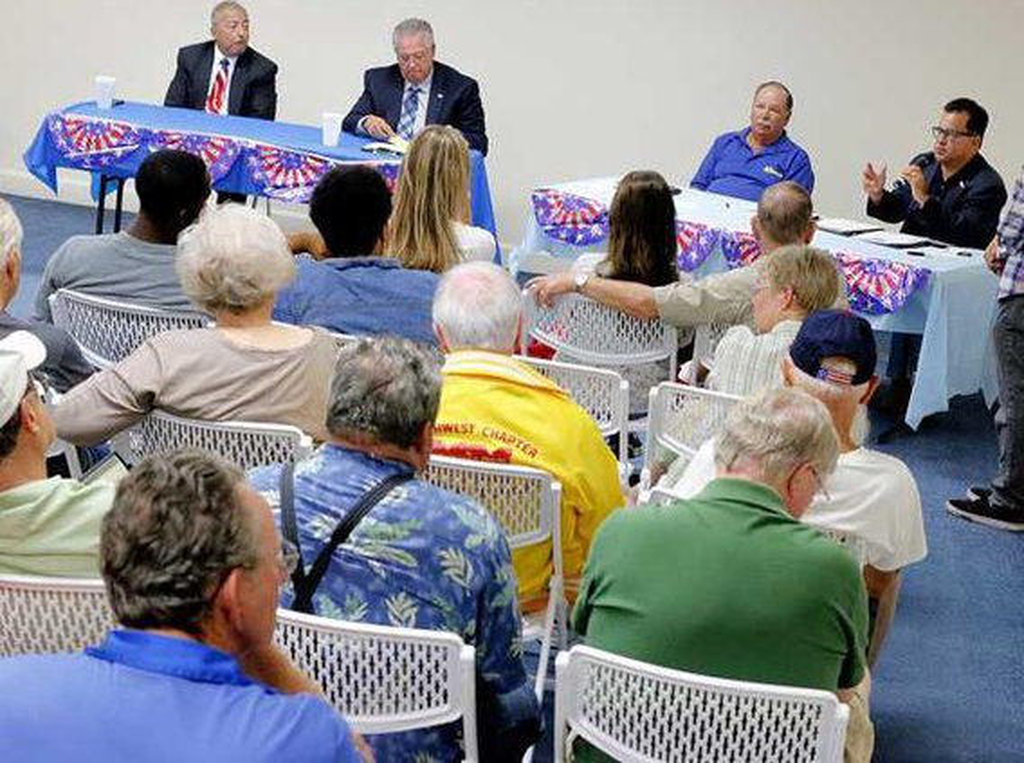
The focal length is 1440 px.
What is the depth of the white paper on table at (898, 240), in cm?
572.7
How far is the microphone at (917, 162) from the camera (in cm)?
615.6
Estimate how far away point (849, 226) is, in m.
5.879
